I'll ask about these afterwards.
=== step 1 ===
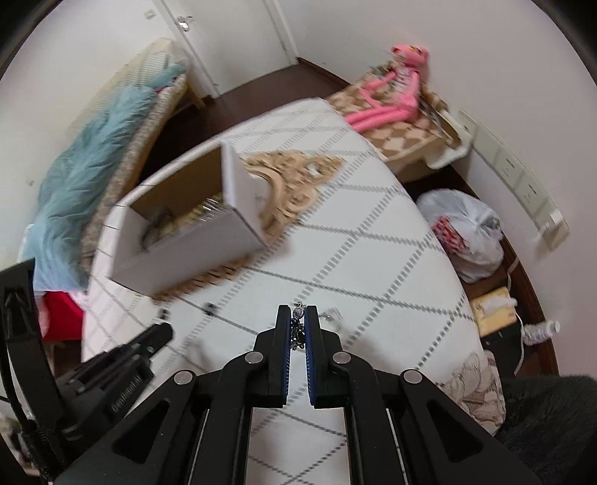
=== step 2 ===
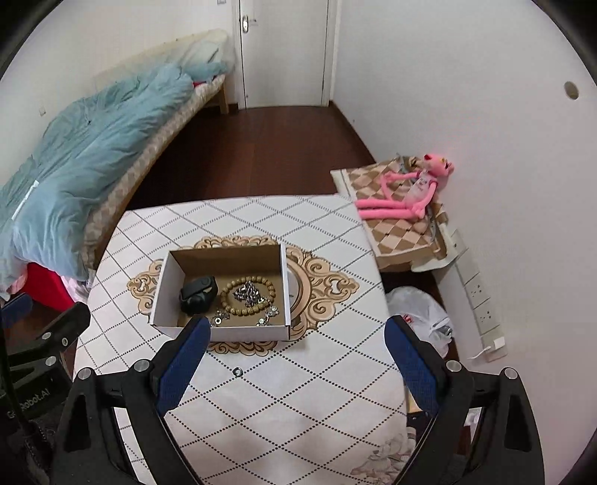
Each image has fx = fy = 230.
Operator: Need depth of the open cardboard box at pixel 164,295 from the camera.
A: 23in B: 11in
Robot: B: 11in
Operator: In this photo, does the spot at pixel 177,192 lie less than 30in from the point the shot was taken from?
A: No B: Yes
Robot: A: No
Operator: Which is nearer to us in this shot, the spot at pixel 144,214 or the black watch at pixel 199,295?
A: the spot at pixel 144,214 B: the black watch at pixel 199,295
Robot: B: the black watch at pixel 199,295
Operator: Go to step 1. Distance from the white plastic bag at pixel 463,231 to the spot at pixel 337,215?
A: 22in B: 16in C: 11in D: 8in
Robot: B: 16in
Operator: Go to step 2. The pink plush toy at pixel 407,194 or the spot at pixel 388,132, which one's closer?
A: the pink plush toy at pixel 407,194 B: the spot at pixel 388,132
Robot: A: the pink plush toy at pixel 407,194
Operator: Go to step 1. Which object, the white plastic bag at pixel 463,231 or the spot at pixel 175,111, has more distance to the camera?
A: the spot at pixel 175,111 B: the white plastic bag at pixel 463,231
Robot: A: the spot at pixel 175,111
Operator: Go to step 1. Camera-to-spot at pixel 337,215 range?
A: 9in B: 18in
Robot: A: 9in
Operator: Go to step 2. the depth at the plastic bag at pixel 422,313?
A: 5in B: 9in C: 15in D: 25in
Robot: D: 25in
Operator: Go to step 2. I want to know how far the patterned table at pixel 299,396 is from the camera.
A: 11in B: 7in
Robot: A: 11in
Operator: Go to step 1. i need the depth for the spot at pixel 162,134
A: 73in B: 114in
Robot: A: 73in
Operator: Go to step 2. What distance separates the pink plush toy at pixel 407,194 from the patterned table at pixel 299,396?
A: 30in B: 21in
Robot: A: 30in
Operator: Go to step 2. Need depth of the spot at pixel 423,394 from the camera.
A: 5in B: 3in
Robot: B: 3in
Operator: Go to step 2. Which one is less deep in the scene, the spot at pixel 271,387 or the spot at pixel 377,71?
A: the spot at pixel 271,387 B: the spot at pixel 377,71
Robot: A: the spot at pixel 271,387
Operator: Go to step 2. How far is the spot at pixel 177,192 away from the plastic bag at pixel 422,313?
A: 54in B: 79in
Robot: A: 54in
